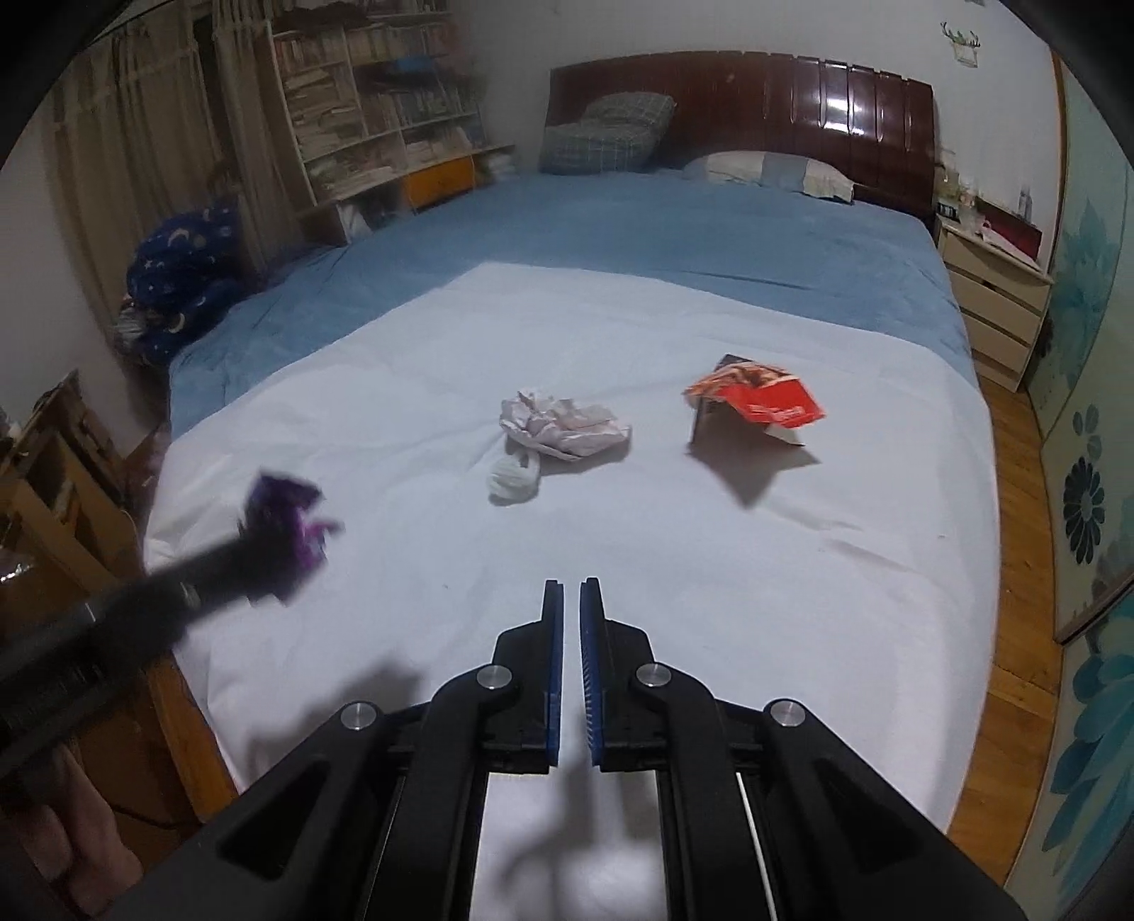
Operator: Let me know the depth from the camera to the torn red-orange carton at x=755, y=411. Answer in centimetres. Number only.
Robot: 25.8
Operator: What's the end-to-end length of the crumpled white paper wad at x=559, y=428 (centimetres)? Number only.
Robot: 9.6
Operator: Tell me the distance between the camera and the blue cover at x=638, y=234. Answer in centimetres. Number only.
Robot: 76.4
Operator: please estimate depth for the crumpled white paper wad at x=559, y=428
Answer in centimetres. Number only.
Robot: 29.7
